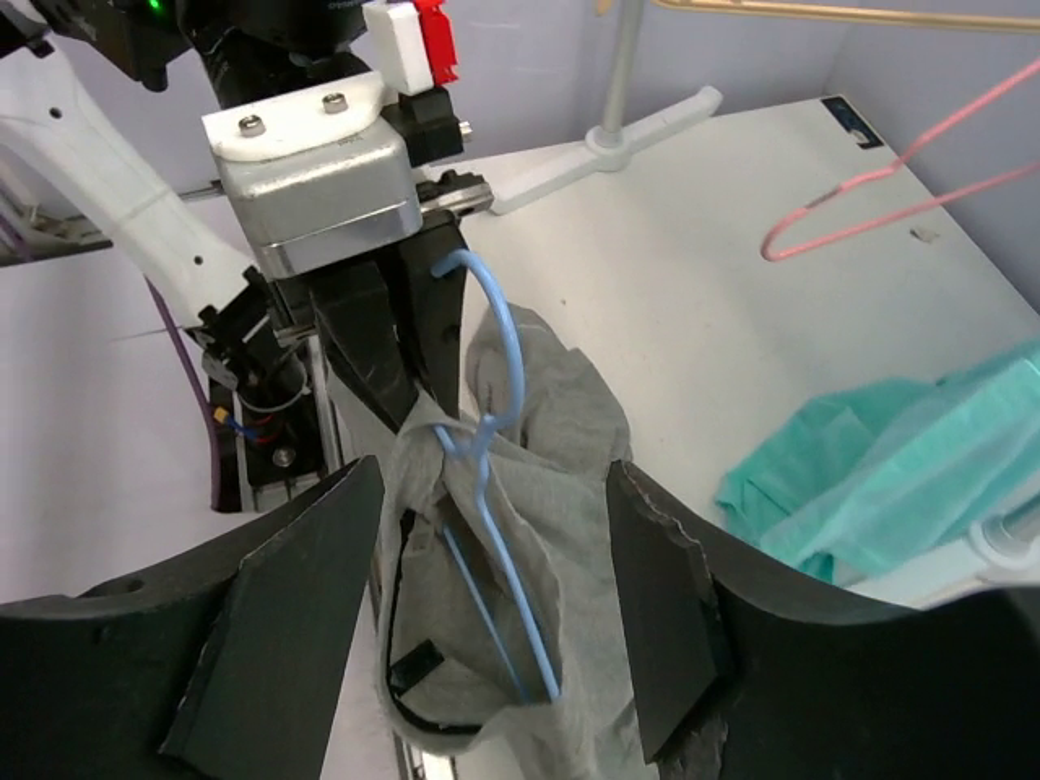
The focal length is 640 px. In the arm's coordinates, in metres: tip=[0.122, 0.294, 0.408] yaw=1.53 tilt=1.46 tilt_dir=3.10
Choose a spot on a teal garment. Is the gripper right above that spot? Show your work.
Teal garment: at (883, 470)
Spot straight below the gripper: (506, 703)
Error right in the image ≈ 0.166 m
Error up in the image ≈ 0.058 m
Image right, in the arm's axes = (cos(yaw), sin(yaw)) = (cos(1.53), sin(1.53)) = (0.041, 0.999)
Image up, in the arm's axes = (-sin(yaw), cos(yaw)) = (-0.999, 0.041)
Move = error right × image right + error up × image up = 0.166 × (0.041, 0.999) + 0.058 × (-0.999, 0.041) = (-0.051, 0.168) m
Goal = tip + move = (0.122, 0.294) + (-0.051, 0.168) = (0.071, 0.462) m
Length of the move = √((-0.051)² + 0.168²) = 0.176 m
Lined up (within 0.02 m)? 0.176 ≥ 0.02, so no
